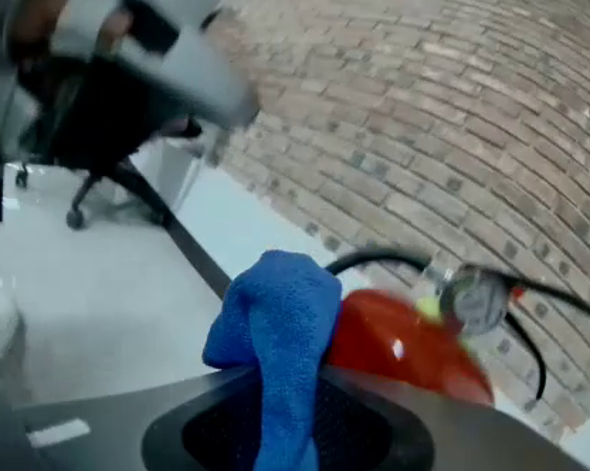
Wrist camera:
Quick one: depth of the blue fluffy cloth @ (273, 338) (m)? 0.091 meters
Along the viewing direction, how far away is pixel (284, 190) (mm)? 653 millimeters
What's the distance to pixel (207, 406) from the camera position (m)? 0.056 meters
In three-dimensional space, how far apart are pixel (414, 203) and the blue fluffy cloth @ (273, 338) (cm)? 50.3 centimeters
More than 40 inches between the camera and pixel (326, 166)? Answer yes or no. no
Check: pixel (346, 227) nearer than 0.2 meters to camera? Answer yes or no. no
